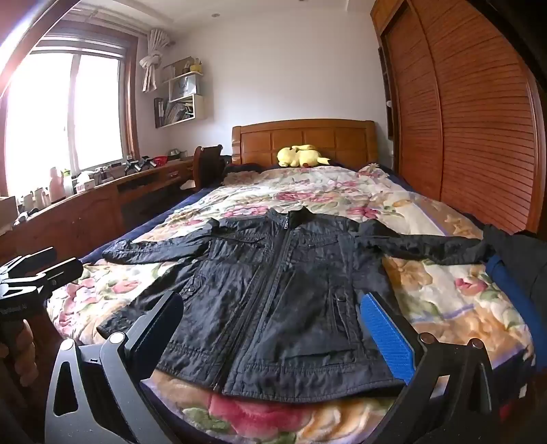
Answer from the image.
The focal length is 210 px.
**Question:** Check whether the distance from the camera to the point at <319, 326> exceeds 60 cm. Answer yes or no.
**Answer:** No

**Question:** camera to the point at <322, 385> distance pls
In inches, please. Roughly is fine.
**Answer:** 8 in

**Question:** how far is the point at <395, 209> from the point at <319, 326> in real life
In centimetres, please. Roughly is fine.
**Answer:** 66 cm

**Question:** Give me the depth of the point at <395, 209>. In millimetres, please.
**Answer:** 751 mm

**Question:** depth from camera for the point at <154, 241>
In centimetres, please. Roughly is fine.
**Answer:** 69 cm

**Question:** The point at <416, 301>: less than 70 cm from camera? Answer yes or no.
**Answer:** Yes

